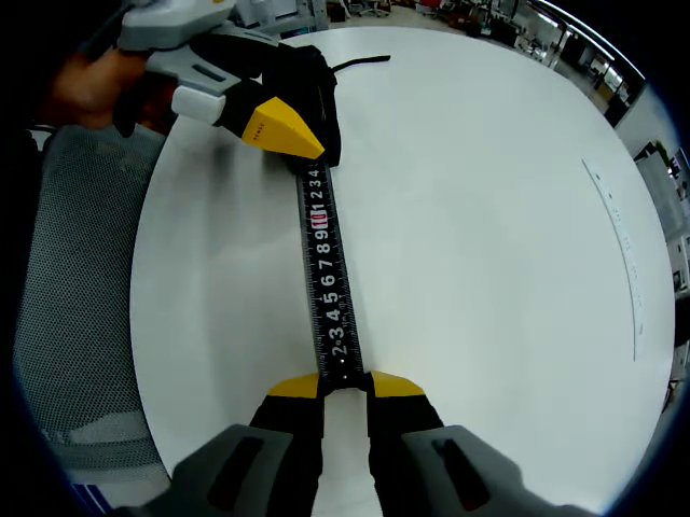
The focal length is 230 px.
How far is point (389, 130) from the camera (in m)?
0.174
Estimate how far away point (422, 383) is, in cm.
12.1
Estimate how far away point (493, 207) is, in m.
0.149
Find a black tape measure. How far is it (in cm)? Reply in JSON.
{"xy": [336, 341], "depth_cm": 11.4}
